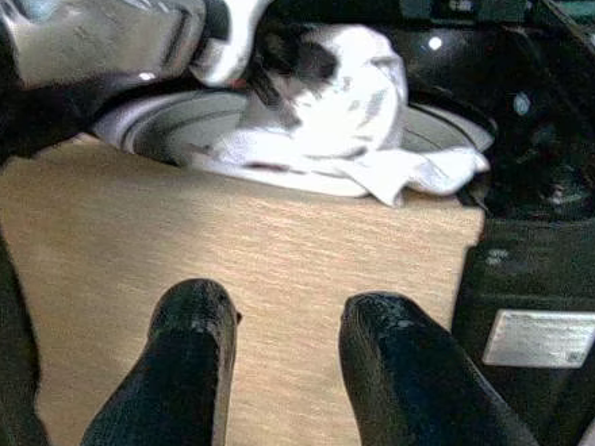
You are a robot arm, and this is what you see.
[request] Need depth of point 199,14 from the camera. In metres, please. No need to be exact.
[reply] It's roughly 0.33 metres from the lens.
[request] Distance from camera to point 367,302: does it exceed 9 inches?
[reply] No.
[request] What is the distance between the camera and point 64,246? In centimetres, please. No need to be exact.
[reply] It's about 39 centimetres away.
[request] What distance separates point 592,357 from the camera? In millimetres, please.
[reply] It's roughly 377 millimetres from the lens.
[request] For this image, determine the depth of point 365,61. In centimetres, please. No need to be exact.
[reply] 42 centimetres.
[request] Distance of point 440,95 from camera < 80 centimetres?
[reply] Yes.
